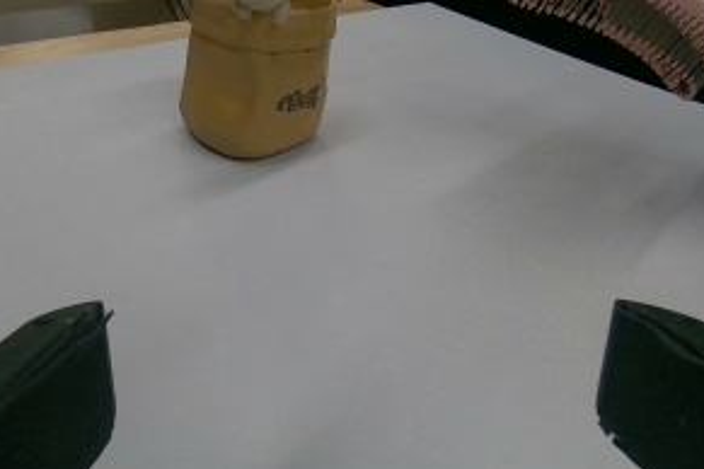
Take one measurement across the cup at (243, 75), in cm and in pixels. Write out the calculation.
Physical span ≈ 7.6 cm
Endpoints: (185, 70), (325, 84)
Span in the image = √((325 - 185)² + (84 - 70)²) = 141 px
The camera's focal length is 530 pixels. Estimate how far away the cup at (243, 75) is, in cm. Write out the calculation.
Distance = focal length · physical span / span in the image = 530 · 7.6 / 141 = 28.6 cm
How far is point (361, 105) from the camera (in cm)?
37.5
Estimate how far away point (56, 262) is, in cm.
21.5
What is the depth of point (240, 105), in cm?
27.2
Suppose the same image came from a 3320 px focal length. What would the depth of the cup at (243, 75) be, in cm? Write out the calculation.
Distance = focal length · physical span / span in the image = 3320 · 7.6 / 141 = 179.0 cm
